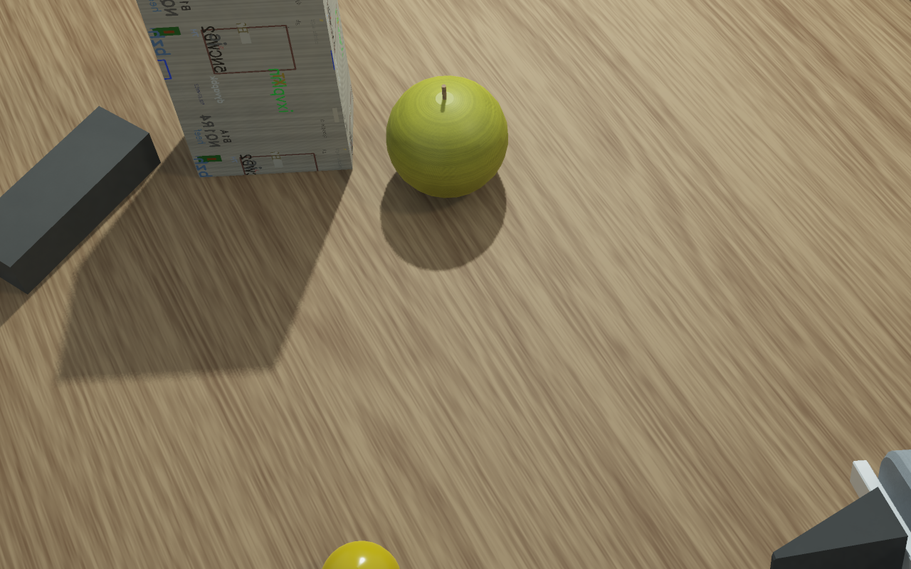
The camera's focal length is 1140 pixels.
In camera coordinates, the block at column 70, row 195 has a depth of 67.2 cm.
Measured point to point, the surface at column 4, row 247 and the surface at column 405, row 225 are 23.1 cm apart.
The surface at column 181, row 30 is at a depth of 60.8 cm.
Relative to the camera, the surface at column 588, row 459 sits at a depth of 59.8 cm.
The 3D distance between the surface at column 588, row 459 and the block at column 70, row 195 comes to 33.9 cm.
